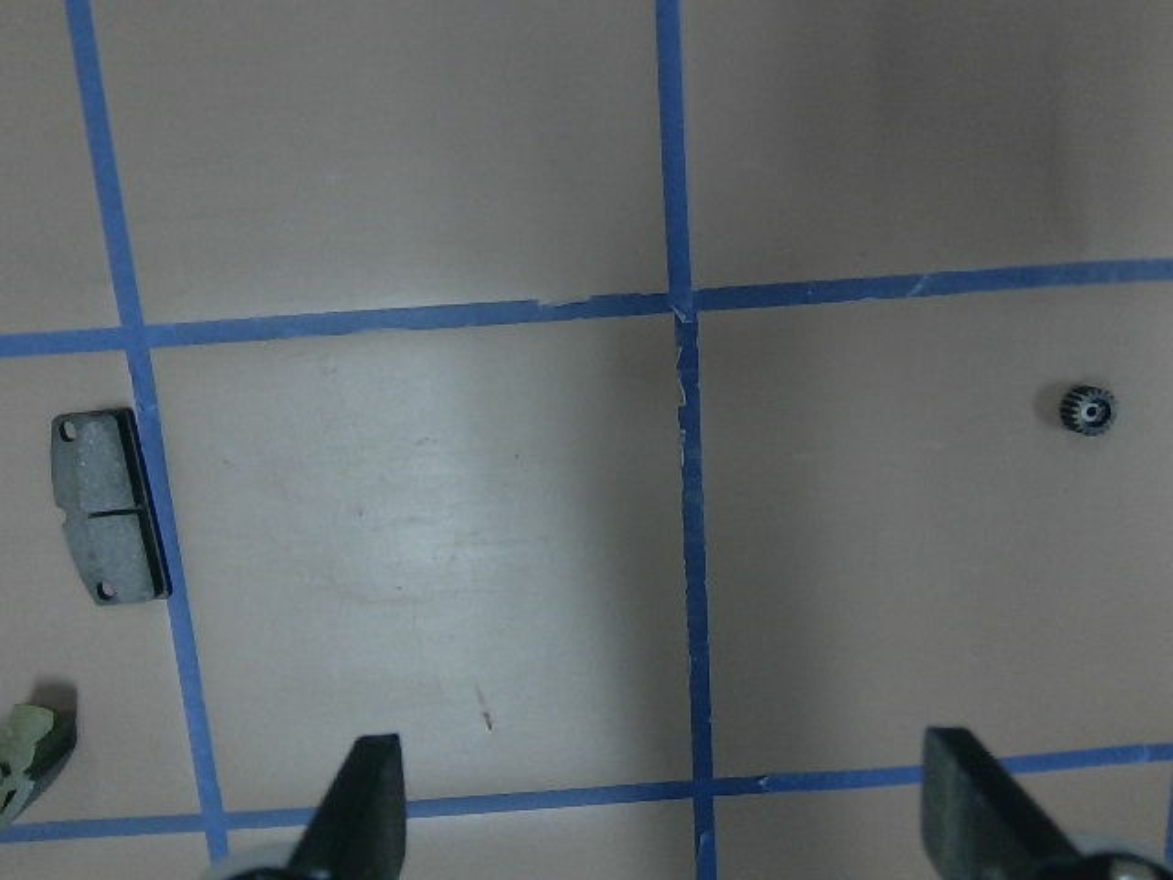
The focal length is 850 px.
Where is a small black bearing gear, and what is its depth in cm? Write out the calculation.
Pixel: (1089, 407)
Edge pixels: (1062, 401), (1114, 418)
Size in the image = √((1114 - 1062)² + (418 - 401)²) = 55 px
Real size ≈ 2.3 cm
Depth = focal length · real size / size in the image = 850 · 2.3 / 55 = 35.5 cm
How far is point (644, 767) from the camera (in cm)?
41.9
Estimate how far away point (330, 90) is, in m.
0.353
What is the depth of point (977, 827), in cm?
12.3
